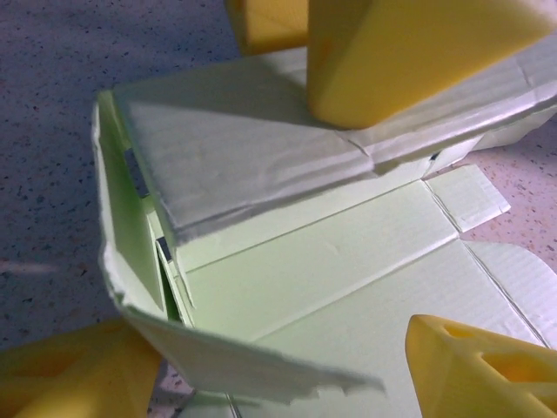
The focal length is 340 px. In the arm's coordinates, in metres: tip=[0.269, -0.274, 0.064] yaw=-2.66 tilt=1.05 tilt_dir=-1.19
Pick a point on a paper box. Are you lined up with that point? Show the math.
Paper box: at (331, 252)
Going straight down, the gripper lands at: (261, 361)
Error right in the picture: about 0.033 m
Error up in the picture: about 0.050 m
Picture right, in the arm's axes = (cos(yaw), sin(yaw)) = (cos(-2.66), sin(-2.66)) = (-0.886, -0.463)
Picture up, in the arm's axes = (-sin(yaw), cos(yaw)) = (0.463, -0.886)
Move = error right * picture right + error up * picture up = 0.033 * (-0.886, -0.463) + 0.050 * (0.463, -0.886) = (-0.006, -0.060) m
New position = tip + move = (0.269, -0.274) + (-0.006, -0.060) = (0.263, -0.334) m
Length of the move = sqrt((-0.006)^2 + (-0.060)^2) = 0.060 m
Lined up (within 0.02 m)? 0.060 >= 0.02, so no
